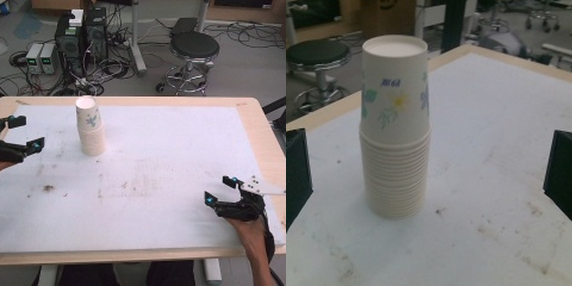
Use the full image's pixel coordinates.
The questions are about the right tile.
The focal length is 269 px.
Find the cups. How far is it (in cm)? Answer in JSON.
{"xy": [397, 131], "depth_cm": 23.3}
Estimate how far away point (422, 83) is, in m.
0.221
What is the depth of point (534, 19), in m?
3.406
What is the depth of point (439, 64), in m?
0.700
